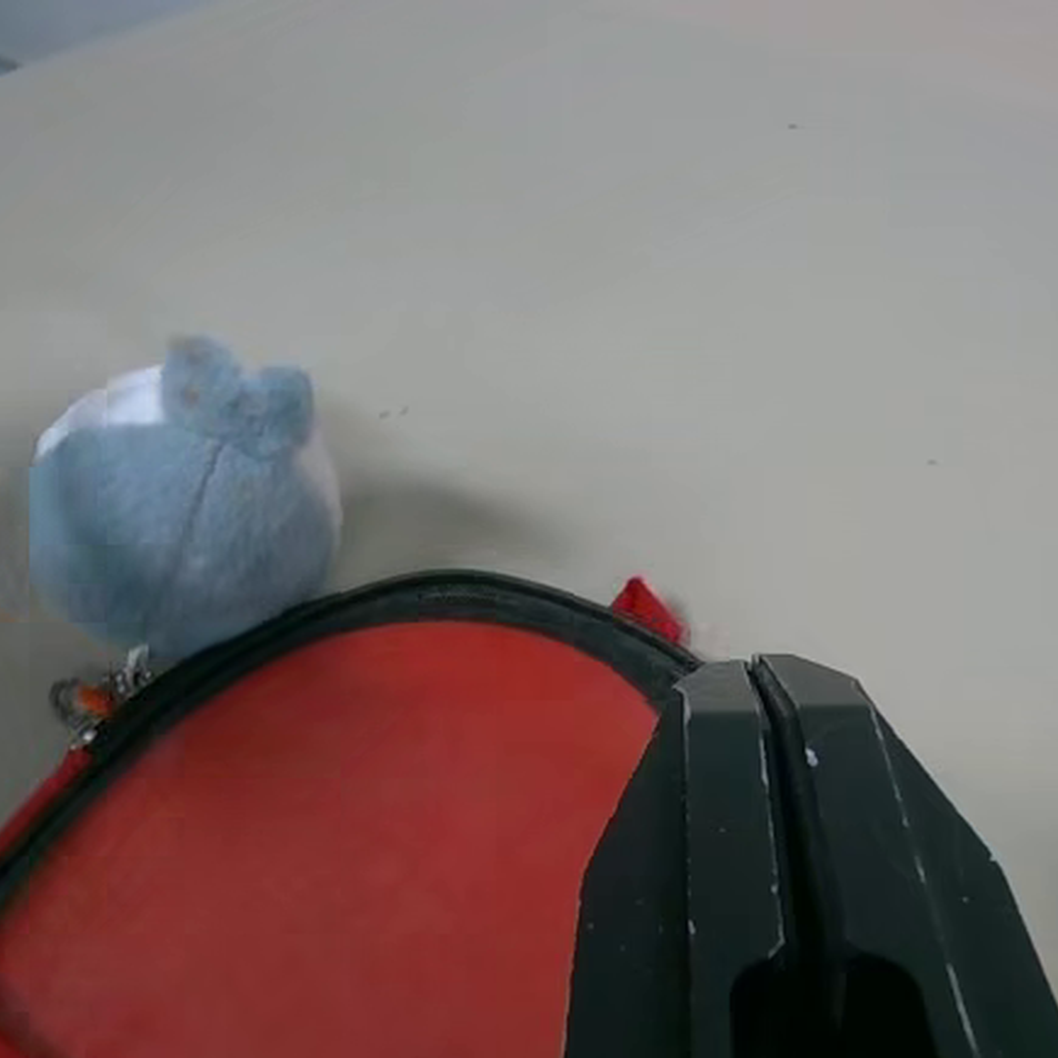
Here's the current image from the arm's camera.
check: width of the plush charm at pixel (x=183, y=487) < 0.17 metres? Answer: Yep.
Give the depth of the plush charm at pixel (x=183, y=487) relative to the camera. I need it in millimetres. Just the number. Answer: 224
